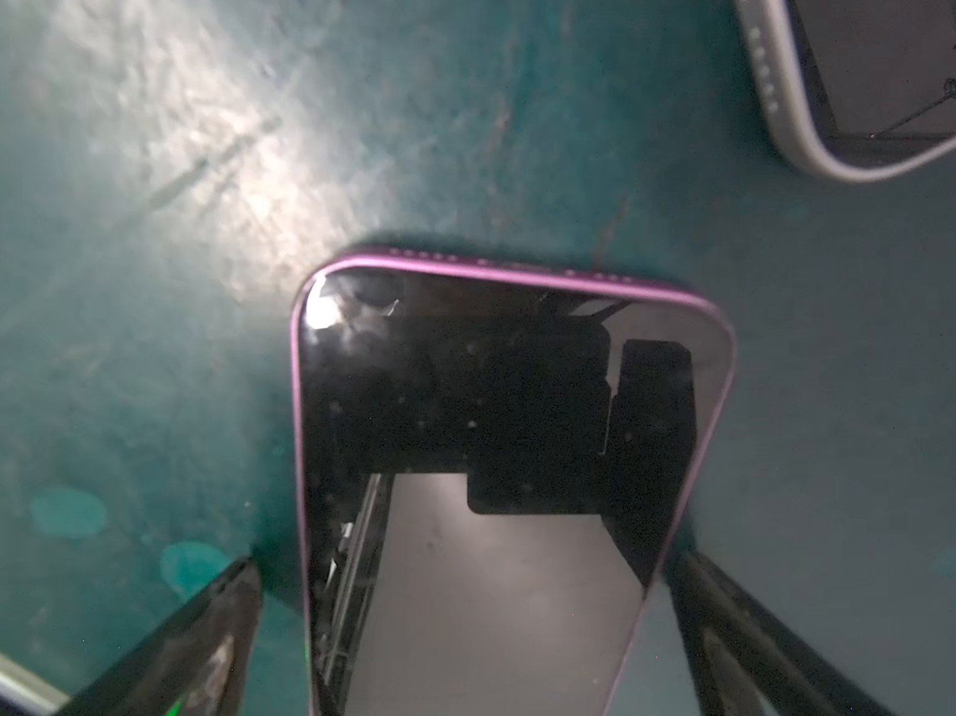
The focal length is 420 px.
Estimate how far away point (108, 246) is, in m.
0.072
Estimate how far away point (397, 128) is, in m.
0.065
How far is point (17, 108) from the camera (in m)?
0.065
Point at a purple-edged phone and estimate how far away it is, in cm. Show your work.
Pixel: (508, 397)
Opposite edges: (298, 488), (690, 488)
Size in the image = 690 - 298 = 392 px
Actual size ≈ 8.0 cm
Distance from the camera = focal length × actual size / size in the image = 420 × 8.0 / 392 = 8.6 cm
